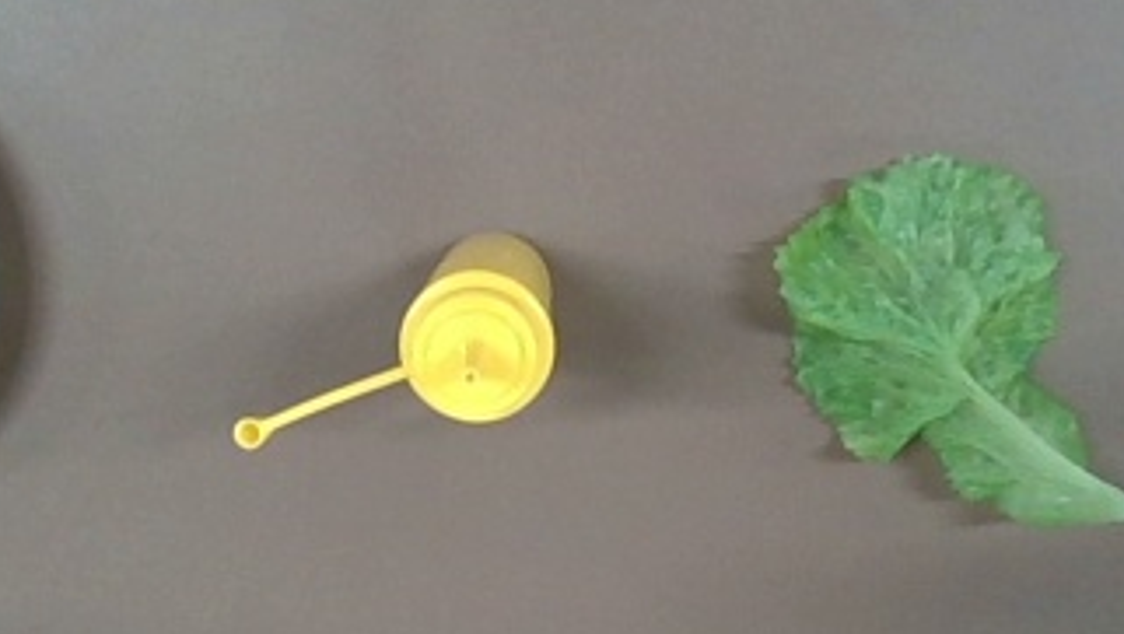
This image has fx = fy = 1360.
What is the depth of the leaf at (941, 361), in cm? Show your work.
Real span ≈ 13.7 cm
Edge pixels: (883, 174), (984, 498)
Span in pixels = √((984 - 883)² + (498 - 174)²) = 339 px
Distance = focal length · real span / span in pixels = 1360 · 13.7 / 339 = 55.0 cm
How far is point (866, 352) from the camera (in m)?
0.544
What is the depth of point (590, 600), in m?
0.582
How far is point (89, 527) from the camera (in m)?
0.578
